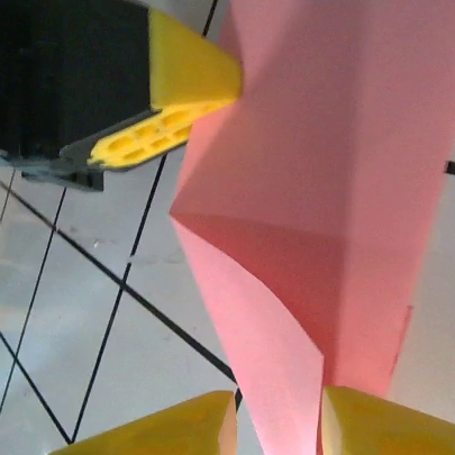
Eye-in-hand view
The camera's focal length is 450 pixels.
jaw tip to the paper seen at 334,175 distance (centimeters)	9.0
